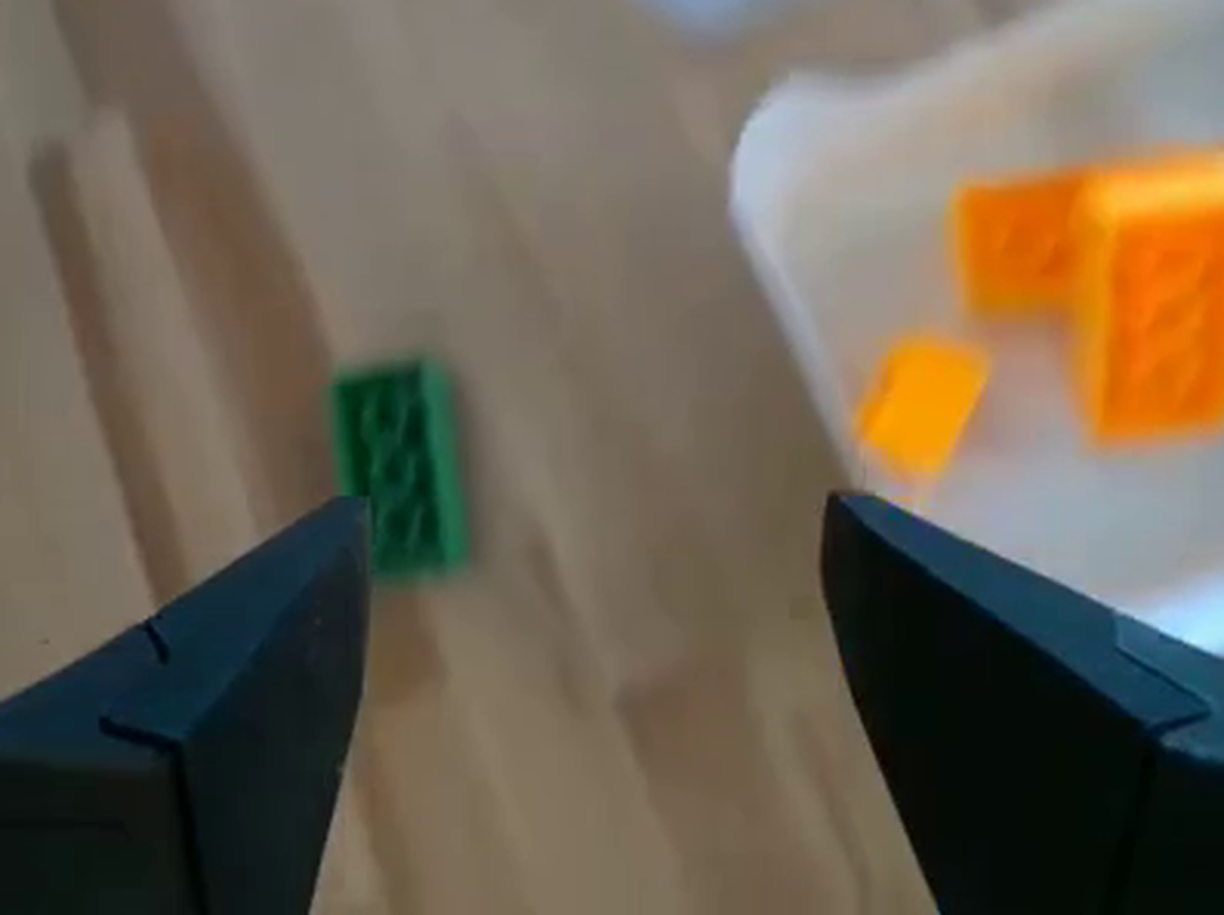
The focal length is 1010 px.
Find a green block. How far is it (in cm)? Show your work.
Position in the image: (393, 426)
Edge pixels: (386, 364), (411, 579)
Apparent span = √((411 − 386)² + (579 − 364)²) = 216 px
Real span ≈ 6.3 cm
Distance = focal length × real span / apparent span = 1010 × 6.3 / 216 = 29.5 cm
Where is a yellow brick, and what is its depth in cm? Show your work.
Position in the image: (929, 389)
Edge pixels: (889, 466), (951, 342)
Apparent span = √((951 − 889)² + (466 − 342)²) = 139 px
Real span ≈ 3.6 cm
Distance = focal length × real span / apparent span = 1010 × 3.6 / 139 = 26.2 cm
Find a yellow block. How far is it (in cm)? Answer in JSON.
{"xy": [1176, 207], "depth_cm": 21.7}
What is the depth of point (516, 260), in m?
0.316
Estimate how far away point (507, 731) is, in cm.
29.7
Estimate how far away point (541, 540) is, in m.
0.302
